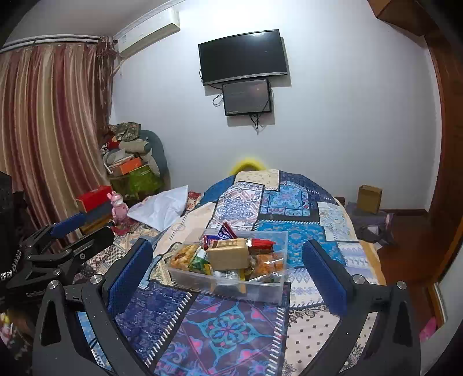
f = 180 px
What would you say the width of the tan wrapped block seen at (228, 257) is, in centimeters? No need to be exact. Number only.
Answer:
8
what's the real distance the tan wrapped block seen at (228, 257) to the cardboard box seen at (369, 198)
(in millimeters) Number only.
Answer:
1307
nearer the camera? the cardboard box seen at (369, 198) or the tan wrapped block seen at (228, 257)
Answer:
tan wrapped block
